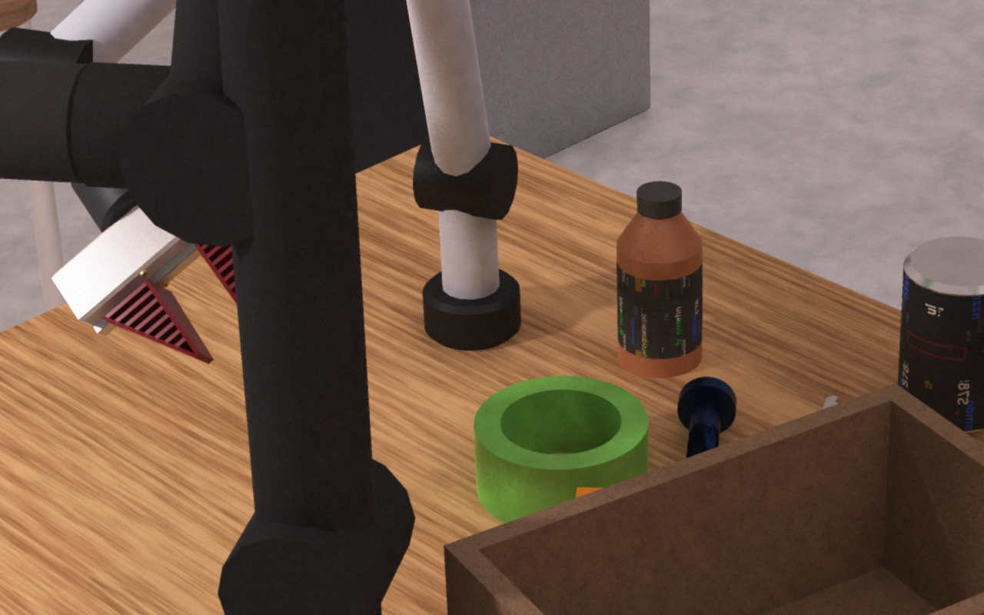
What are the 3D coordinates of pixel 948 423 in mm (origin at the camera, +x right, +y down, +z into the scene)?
(258, 66, 1446)

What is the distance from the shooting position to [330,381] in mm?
1259

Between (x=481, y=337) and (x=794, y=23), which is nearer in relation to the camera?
(x=481, y=337)

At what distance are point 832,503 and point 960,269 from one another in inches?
8.64

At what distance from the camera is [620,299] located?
172.1cm

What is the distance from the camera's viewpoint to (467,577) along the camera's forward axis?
4.409 feet

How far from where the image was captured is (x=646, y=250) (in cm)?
168.9

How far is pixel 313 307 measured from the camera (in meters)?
1.235

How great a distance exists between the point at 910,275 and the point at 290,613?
20.24 inches

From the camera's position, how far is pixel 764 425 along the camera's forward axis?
167.4cm

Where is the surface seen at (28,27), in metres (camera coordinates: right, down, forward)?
(-0.503, -0.304, 2.779)

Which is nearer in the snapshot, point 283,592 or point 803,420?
point 283,592

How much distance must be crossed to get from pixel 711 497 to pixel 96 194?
389 millimetres

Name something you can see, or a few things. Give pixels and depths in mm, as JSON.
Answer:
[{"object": "bottle", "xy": [659, 287], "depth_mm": 1695}]

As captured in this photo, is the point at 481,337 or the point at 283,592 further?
the point at 481,337

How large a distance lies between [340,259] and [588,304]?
23.90 inches

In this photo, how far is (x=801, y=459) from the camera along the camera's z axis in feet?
4.767

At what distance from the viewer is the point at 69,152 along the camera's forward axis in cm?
123.7
